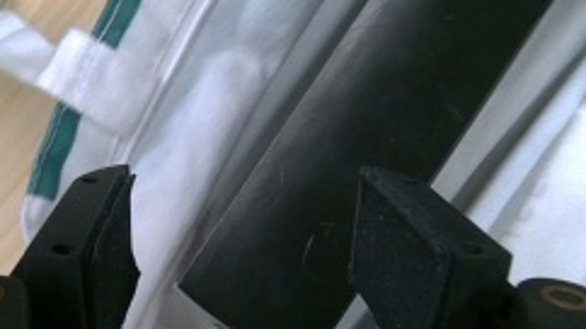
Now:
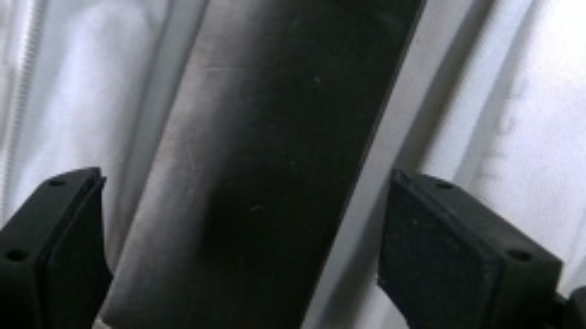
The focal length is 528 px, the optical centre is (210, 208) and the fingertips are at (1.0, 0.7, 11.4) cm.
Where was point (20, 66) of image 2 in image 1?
[165, 79]
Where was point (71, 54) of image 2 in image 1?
[201, 81]
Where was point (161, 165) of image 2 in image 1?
[256, 176]
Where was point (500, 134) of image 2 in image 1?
[518, 220]
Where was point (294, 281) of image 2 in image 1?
[340, 285]
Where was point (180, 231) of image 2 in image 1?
[260, 227]
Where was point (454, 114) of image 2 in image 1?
[484, 200]
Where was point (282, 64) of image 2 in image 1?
[368, 124]
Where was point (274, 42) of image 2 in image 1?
[365, 107]
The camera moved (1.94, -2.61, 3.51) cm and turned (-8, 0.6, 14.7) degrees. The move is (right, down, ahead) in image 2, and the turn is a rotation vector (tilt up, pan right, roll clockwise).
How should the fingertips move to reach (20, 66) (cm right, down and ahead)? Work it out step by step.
Same point in image 1: (165, 79)
Lens distortion: small
Without the rotation = (165, 79) rotated by (8, -0.6, -14.7) degrees = (115, 16)
Parallax in x = 115 - 20 = 95 px
Pixels from centre = 115 - 210 = -95 px
Depth = (focal length · move right - pixels from centre · move ahead) / parallax = (528 · 1.94 - (-95) · 3.51) / 95 = (1024.32 - (-333.45)) / 95 = 1357.77 / 95 = 14.3 cm
Right of the camera = (x - centre x) · depth / focal length = (20 - 210) · 14.3 / 528 = -5.1 cm
Down from the camera = (y - centre y) · depth / focal length = (66 - 208) · 14.3 / 528 = -3.8 cm
From the fingertips = (right, down, depth) - fingertips = (-5.1, -3.8, 14.3) - (1.0, 0.7, 11.4) = (-6.1, -4.5, 2.9) cm
Is that point where the fingertips would close? no
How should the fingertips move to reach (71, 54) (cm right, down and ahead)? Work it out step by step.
Same point in image 1: (201, 81)
Lens distortion: small
Without the rotation = (201, 81) rotated by (8, -0.6, -14.7) degrees = (152, 8)
Parallax in x = 152 - 71 = 81 px
Pixels from centre = 152 - 210 = -58 px
Depth = (focal length · move right - pixels from centre · move ahead) / parallax = (528 · 1.94 - (-58) · 3.51) / 81 = (1024.32 - (-203.58)) / 81 = 1227.9 / 81 = 15.2 cm
Right of the camera = (x - centre x) · depth / focal length = (71 - 210) · 15.2 / 528 = -4.0 cm
Down from the camera = (y - centre y) · depth / focal length = (54 - 208) · 15.2 / 528 = -4.4 cm
From the fingertips = (right, down, depth) - fingertips = (-4.0, -4.4, 15.2) - (1.0, 0.7, 11.4) = (-5.0, -5.1, 3.8) cm
Is that point where the fingertips would close? no
